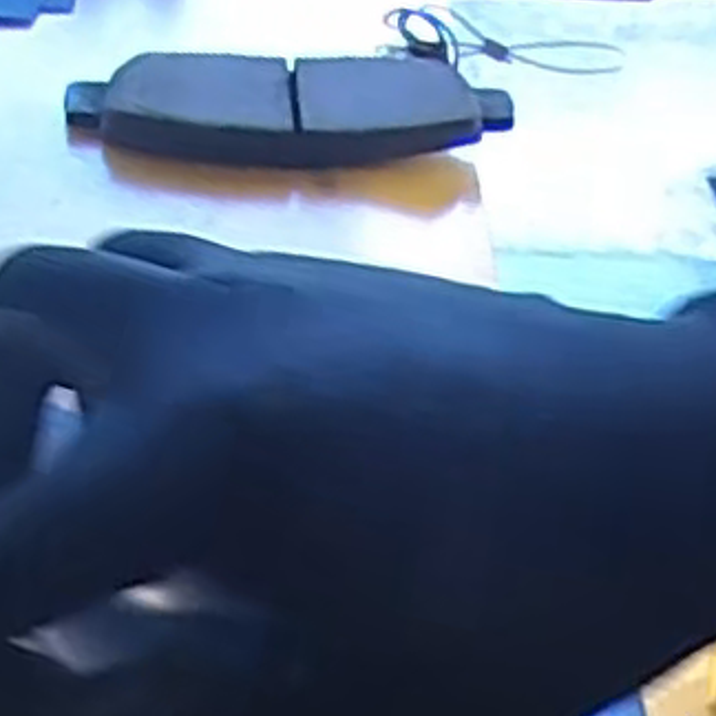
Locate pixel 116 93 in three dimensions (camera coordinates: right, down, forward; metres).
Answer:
(-0.077, -0.084, 0.414)

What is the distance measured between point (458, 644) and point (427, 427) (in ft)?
0.118

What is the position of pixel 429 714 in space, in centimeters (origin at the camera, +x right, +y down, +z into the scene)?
(1.1, 5.6, 21.3)

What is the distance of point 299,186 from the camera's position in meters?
0.400

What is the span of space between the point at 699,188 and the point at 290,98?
2.559 m

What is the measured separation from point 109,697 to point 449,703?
54mm

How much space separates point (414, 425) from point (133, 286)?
58 mm

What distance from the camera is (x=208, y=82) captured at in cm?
42.6

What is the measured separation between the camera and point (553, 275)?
2523 millimetres

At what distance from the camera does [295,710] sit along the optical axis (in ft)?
0.699

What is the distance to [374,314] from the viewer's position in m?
0.221

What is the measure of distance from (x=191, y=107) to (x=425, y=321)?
8.15 inches

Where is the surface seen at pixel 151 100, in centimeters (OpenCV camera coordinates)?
(-6.5, -8.1, 40.9)

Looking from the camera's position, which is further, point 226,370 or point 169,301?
point 169,301

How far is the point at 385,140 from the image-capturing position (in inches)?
16.15

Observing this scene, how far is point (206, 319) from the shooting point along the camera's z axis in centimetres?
21.6

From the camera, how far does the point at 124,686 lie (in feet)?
0.694

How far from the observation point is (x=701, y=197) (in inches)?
111.44
